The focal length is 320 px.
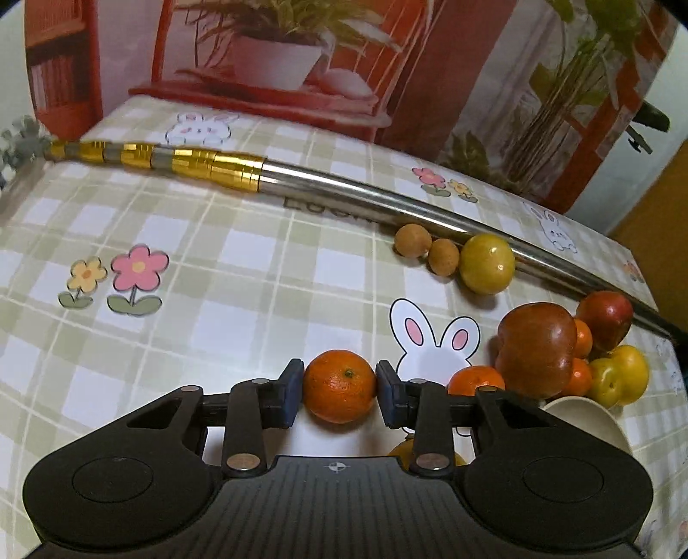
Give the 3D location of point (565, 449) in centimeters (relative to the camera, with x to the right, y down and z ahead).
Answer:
(5.4, 3.7, 5.4)

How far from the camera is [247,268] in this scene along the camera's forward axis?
206mm

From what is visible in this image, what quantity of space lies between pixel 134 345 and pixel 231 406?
110mm

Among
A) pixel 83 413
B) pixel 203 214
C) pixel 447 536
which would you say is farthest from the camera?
pixel 203 214

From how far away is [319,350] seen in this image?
0.613ft

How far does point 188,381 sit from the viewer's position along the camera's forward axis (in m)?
0.155

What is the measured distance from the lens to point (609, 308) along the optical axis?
0.719 ft

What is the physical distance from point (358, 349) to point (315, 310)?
0.036m

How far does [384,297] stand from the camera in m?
0.221

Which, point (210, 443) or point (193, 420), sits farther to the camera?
point (210, 443)

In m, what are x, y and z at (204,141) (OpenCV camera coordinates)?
(-0.132, -0.150, 0.278)

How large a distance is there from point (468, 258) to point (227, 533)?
234 millimetres

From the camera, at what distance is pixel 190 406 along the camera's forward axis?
0.270ft

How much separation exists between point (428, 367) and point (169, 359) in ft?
0.517

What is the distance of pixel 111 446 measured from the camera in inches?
2.16

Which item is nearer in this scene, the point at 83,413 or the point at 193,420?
the point at 193,420

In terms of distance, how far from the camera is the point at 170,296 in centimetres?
17.9
